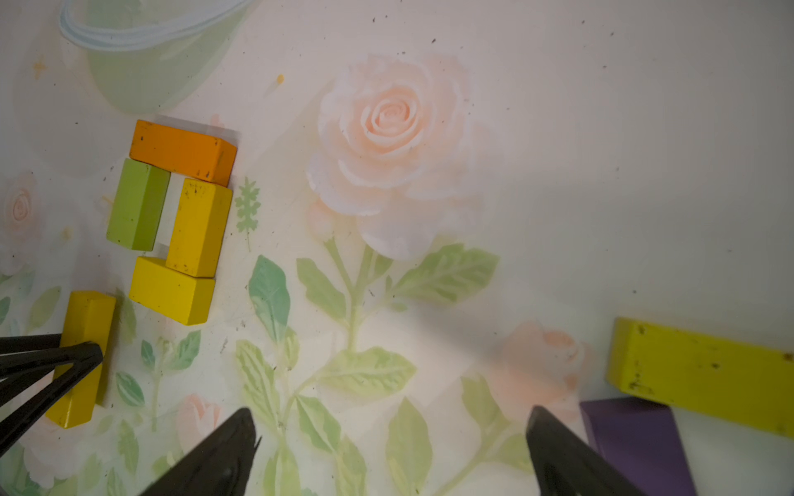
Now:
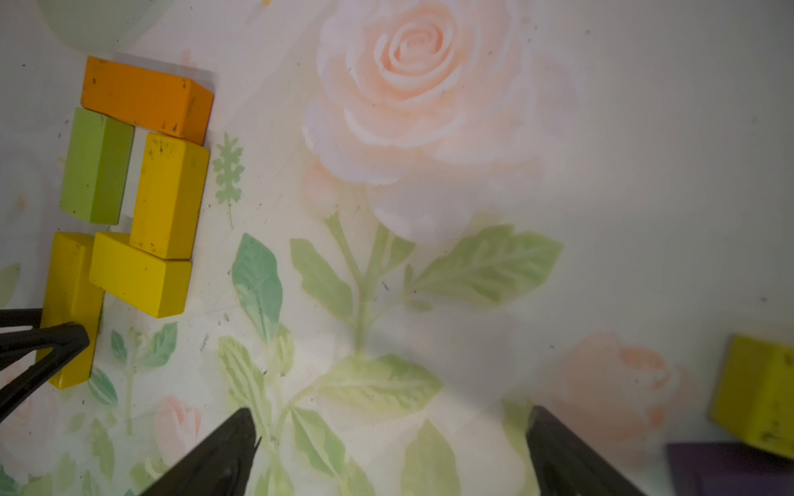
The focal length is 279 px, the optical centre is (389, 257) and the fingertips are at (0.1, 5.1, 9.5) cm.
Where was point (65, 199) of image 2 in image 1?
[111, 230]
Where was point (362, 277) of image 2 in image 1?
[353, 286]
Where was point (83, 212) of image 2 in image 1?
[126, 241]
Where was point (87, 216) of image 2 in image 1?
[130, 244]
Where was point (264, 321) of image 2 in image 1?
[275, 325]
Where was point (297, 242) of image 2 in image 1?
[302, 261]
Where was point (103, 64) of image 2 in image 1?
[150, 126]
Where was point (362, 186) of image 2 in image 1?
[353, 216]
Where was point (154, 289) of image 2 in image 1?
[185, 302]
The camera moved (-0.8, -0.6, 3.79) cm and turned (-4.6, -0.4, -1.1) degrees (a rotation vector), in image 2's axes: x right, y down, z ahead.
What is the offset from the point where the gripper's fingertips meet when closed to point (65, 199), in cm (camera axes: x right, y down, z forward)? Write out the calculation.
Match in image 1: (111, 230)
Lens distortion: small
With the camera's turn undone = (111, 230) rotated by (4.6, 0.4, 1.1) degrees = (112, 202)
Parallax in x = 112 − 65 = 47 px
Pixels from centre = 112 − 389 = -277 px
Depth = (focal length × move right − pixels from centre × move ahead) ÷ parallax = (279 × (-0.8) − (-277) × 3.79) ÷ 47 = (-223.2 − (-1049.83)) ÷ 47 = 826.63 ÷ 47 = 17.6 cm
Right of the camera ≈ -20.5 cm
Down from the camera ≈ -3.5 cm
From the fingertips = (right, down, depth) − fingertips = (-20.5, -3.5, 17.6) − (0.1, 5.1, 9.5) = (-20.6, -8.6, 8.1) cm
Between the fingers? no
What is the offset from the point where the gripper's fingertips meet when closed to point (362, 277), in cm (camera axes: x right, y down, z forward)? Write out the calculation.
Match in image 1: (353, 286)
Lens distortion: small
With the camera's turn undone = (353, 286) rotated by (4.6, 0.4, 1.1) degrees = (355, 263)
Parallax in y = 263 − 277 = -14 px
Pixels from centre = 263 − 257 = 6 px
Depth = (focal length × move down − pixels from centre × move ahead) ÷ parallax = (279 × (-0.6) − 6 × 3.79) ÷ (-14) = (-167.4 − 22.74) ÷ (-14) = -190.14 ÷ (-14) = 13.6 cm
Right of the camera = (x − centre x) × depth ÷ focal length = (362 − 389) × 13.6 ÷ 279 = -1.3 cm
Down from the camera = (y − centre y) × depth ÷ focal length = (277 − 257) × 13.6 ÷ 279 = 1.0 cm
From the fingertips = (right, down, depth) − fingertips = (-1.3, 1.0, 13.6) − (0.1, 5.1, 9.5) = (-1.4, -4.1, 4.1) cm
Between the fingers? no
